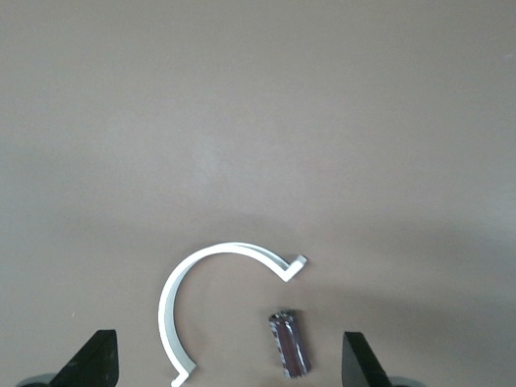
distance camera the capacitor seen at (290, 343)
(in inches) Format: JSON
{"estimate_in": 14.9}
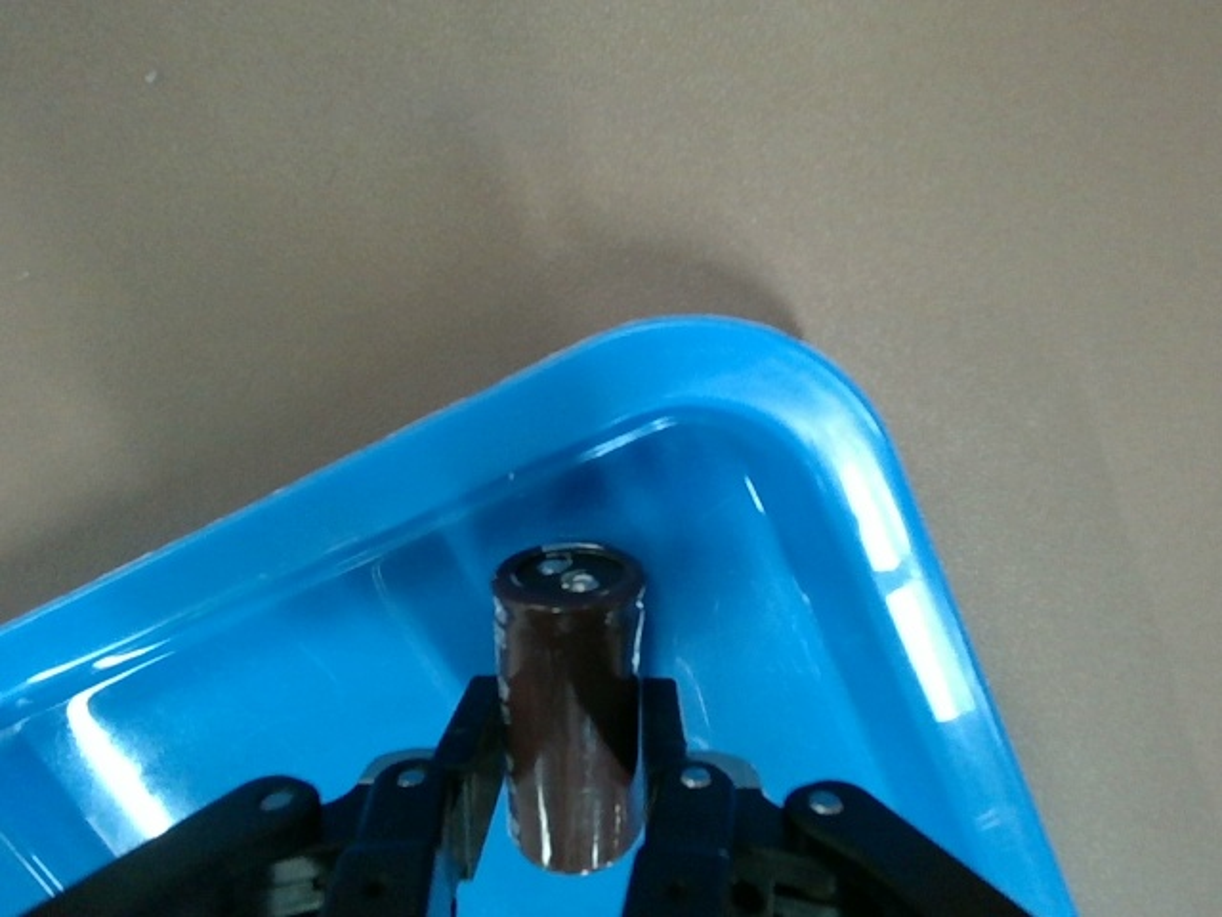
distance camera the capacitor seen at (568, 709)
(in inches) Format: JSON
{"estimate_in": 5.4}
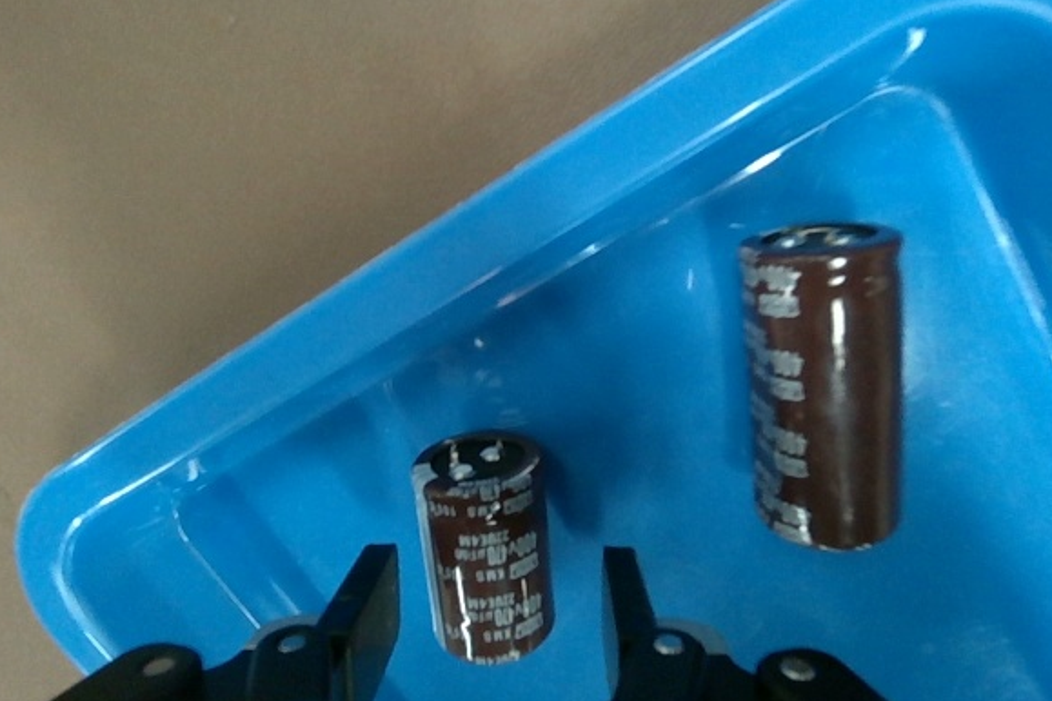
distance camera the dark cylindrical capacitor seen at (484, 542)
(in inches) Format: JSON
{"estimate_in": 5.8}
